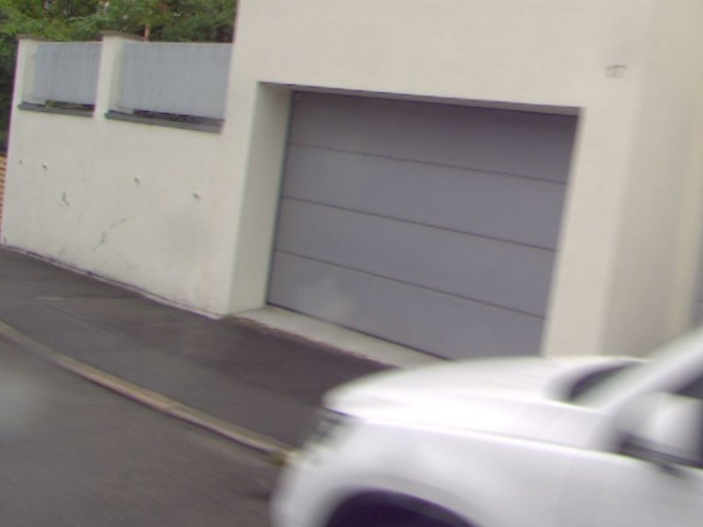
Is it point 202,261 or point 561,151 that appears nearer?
point 561,151

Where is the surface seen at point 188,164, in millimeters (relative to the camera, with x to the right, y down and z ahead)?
(-1744, -1064, 10403)

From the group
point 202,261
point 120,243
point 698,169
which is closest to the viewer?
point 698,169

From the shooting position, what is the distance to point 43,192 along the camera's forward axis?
13353 mm

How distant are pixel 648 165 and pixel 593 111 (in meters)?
0.58

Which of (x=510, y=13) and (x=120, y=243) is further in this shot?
(x=120, y=243)

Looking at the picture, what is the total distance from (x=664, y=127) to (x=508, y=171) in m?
1.51

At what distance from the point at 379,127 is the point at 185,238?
279 cm

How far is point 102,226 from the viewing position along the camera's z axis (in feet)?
39.0

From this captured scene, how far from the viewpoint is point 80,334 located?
332 inches

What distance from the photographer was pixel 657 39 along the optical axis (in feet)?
20.6

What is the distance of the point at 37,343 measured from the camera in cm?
805

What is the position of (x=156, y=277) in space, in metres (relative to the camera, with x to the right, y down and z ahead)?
(-2.16, 0.14, 10.87)

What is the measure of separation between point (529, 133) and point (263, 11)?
3.39 meters

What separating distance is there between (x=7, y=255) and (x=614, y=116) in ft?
31.1

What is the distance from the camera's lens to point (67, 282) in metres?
11.2

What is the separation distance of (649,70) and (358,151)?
137 inches

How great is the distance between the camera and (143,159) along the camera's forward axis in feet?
36.5

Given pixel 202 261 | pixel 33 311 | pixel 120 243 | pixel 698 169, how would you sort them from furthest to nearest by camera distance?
pixel 120 243
pixel 202 261
pixel 33 311
pixel 698 169

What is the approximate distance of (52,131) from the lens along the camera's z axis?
13.2 m

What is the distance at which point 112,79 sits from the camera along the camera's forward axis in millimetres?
11801

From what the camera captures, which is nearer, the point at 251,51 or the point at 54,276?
the point at 251,51

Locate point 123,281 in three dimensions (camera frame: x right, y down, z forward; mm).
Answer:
(-2640, 194, 11417)
